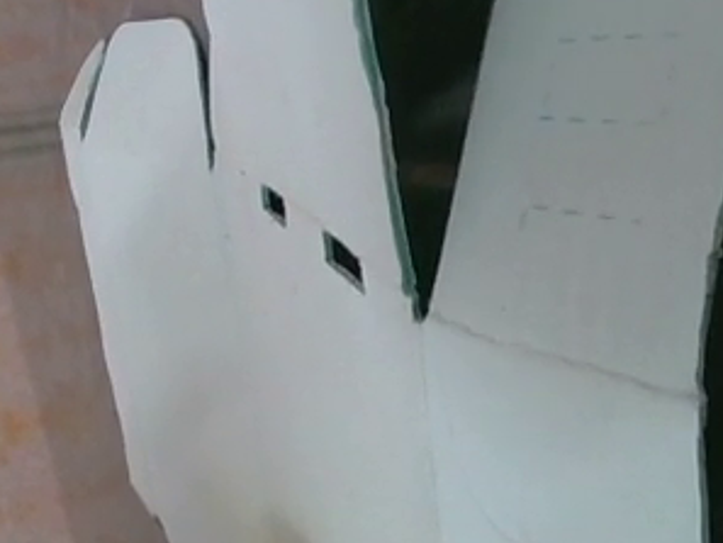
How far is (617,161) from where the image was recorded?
94mm

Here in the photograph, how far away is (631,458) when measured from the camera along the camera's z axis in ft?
0.309

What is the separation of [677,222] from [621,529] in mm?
33

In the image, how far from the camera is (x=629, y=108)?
0.093m

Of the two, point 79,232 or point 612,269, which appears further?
point 79,232

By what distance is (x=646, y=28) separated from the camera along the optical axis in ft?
0.303

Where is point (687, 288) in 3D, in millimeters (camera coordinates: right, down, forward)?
(30, 2, 85)

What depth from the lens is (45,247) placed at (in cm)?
57.3

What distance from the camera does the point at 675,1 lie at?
0.090 metres

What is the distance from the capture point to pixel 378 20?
0.543 feet

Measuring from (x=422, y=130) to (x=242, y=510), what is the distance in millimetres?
167

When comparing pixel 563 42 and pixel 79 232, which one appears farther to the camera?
pixel 79 232

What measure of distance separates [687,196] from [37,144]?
0.476 metres

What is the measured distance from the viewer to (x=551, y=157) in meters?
0.103

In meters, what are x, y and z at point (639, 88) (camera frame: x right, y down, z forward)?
(0.027, -0.018, 0.092)

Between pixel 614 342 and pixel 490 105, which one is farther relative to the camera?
pixel 490 105

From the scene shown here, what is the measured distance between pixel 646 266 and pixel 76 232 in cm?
41.4

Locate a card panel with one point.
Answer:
(561, 514)
